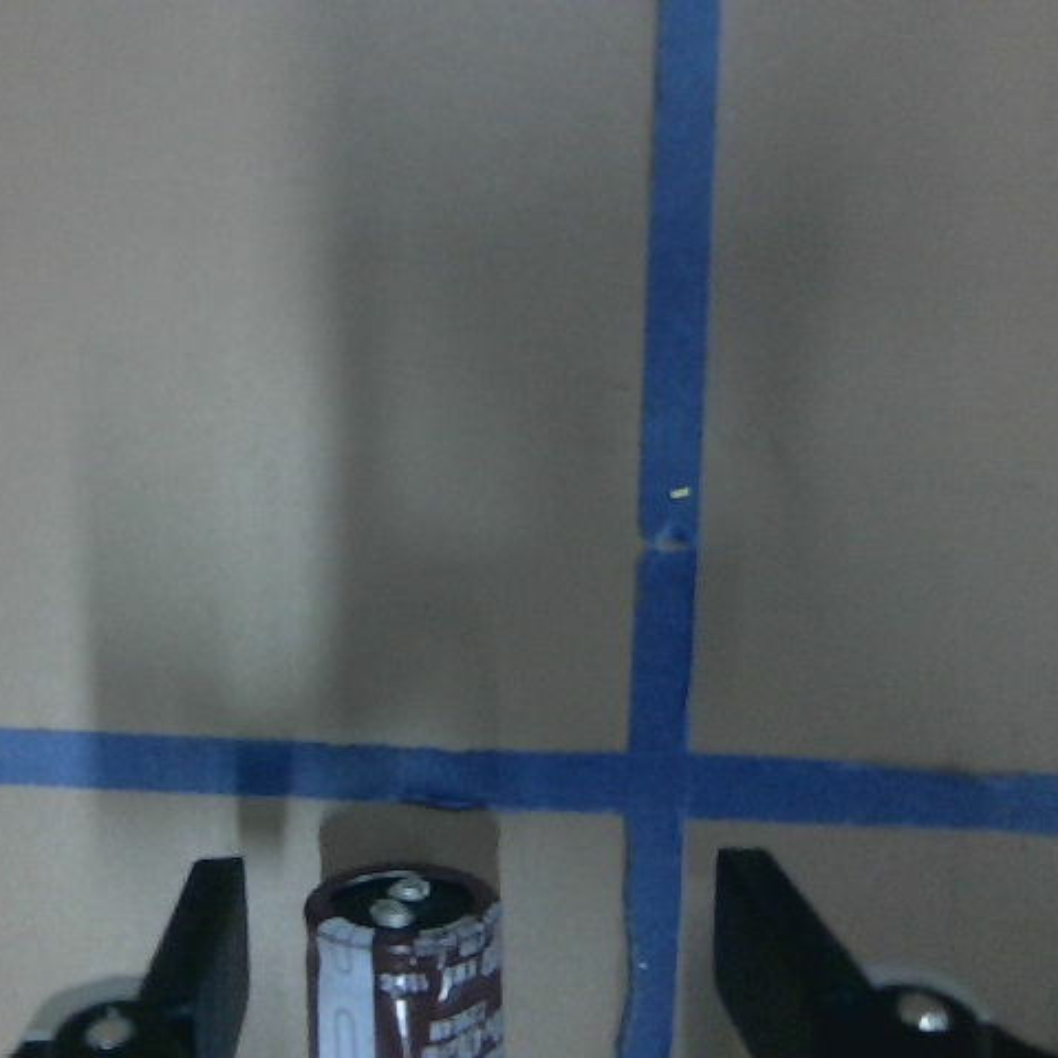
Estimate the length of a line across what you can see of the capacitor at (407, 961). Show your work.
Physical span ≈ 2.9 cm
Opposite edges: (307, 961), (501, 961)
Apparent span = 501 - 307 = 194 px
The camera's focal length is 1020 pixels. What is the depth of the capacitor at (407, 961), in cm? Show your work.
Distance = focal length · physical span / apparent span = 1020 · 2.9 / 194 = 15.2 cm
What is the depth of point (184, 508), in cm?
17.4
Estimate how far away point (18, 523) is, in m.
0.176
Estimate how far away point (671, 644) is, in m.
0.171
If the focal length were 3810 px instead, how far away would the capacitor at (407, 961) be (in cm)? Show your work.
Distance = focal length · physical span / apparent span = 3810 · 2.9 / 194 = 57.0 cm
